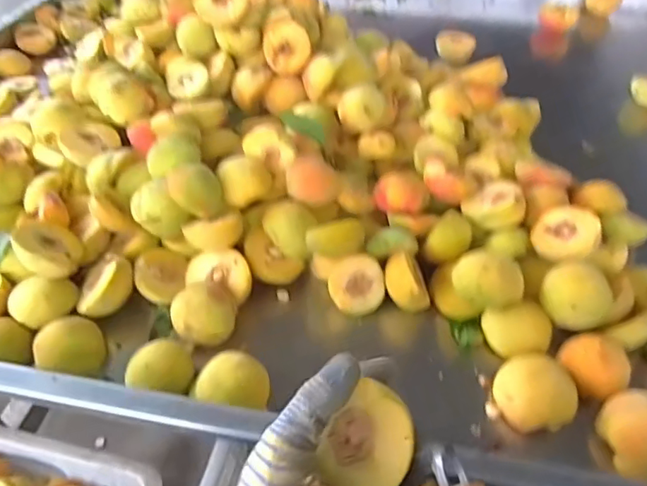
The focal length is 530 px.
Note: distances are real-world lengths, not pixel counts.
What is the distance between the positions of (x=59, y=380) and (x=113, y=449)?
1.542ft

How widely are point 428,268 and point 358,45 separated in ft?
1.17

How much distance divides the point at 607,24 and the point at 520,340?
0.82m

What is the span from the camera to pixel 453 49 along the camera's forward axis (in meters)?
0.88

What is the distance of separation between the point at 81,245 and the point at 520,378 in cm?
42.9

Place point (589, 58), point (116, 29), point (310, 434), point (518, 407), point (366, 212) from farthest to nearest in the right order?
point (589, 58) → point (116, 29) → point (366, 212) → point (518, 407) → point (310, 434)

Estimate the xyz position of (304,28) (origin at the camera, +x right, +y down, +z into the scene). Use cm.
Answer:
(-2.4, -28.0, 69.7)

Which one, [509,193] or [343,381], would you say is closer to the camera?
[343,381]

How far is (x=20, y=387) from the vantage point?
420 millimetres

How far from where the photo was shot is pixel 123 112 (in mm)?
626

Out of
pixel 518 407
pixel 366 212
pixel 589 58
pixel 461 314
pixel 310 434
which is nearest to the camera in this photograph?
pixel 310 434

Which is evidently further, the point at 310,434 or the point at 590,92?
the point at 590,92

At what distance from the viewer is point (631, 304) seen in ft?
1.59

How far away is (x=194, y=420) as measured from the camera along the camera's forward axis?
411 millimetres

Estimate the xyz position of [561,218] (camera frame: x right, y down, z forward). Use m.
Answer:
(0.233, -0.024, 0.525)

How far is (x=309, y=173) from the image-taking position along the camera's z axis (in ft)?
1.84

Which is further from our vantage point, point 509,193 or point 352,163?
point 352,163

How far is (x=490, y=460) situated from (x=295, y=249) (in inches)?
10.60

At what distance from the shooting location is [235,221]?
53.0 centimetres

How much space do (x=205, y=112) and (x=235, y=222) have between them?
16.2 centimetres

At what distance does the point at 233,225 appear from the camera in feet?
1.74

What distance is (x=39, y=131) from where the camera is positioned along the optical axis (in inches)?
24.42

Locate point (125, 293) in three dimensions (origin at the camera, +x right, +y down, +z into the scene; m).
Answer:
(-0.192, 0.049, 0.519)
